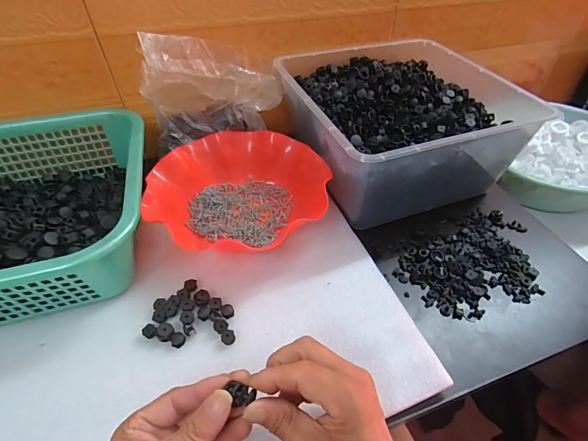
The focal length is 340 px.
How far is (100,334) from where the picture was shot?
1.190ft

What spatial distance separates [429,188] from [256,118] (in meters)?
0.281

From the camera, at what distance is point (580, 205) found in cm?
59.9

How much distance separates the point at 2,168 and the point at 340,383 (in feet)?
1.830

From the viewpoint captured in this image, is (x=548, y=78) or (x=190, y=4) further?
(x=548, y=78)

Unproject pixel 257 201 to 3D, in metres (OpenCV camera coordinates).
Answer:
(-0.051, -0.027, 0.495)

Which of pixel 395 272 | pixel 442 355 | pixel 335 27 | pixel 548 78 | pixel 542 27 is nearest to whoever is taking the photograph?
pixel 442 355

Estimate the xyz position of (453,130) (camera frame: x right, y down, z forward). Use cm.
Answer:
(22.9, -12.9, 47.8)

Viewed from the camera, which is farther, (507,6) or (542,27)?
(542,27)

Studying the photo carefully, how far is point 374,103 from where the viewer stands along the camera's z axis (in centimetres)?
52.3

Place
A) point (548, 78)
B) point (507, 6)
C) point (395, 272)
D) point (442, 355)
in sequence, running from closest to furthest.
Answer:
1. point (442, 355)
2. point (395, 272)
3. point (507, 6)
4. point (548, 78)

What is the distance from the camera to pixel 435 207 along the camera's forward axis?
492 millimetres

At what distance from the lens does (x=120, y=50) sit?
492mm

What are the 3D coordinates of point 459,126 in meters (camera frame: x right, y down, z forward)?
(0.236, -0.134, 0.477)

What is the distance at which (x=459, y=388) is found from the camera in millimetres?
327

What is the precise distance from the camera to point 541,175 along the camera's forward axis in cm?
58.1

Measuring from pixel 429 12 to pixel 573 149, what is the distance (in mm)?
394

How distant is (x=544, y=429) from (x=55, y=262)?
4.095 feet

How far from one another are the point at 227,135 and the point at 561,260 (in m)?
0.490

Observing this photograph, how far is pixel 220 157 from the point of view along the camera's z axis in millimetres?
514

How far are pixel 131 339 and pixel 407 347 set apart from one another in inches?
11.05

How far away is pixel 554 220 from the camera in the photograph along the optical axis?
0.625m

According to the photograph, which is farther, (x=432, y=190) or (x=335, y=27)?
(x=335, y=27)
